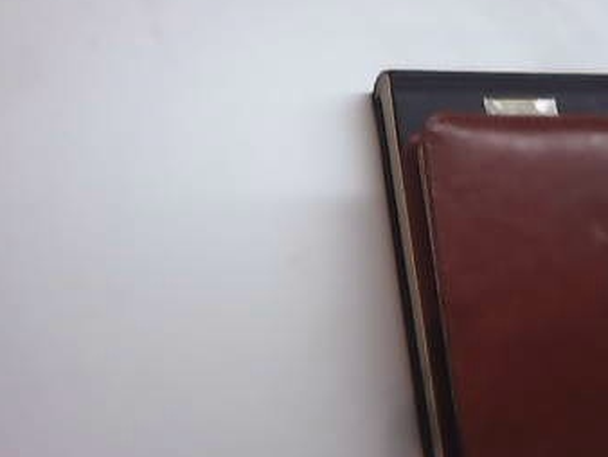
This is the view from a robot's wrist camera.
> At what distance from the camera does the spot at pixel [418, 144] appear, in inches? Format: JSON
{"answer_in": 12.2}
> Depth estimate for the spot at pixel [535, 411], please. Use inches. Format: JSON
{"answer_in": 11.5}
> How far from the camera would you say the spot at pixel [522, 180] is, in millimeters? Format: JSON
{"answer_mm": 310}
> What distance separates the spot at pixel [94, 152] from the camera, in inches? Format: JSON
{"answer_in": 12.5}
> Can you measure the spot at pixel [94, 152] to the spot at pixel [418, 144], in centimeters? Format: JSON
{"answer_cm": 12.1}
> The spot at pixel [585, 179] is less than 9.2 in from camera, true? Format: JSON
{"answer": false}
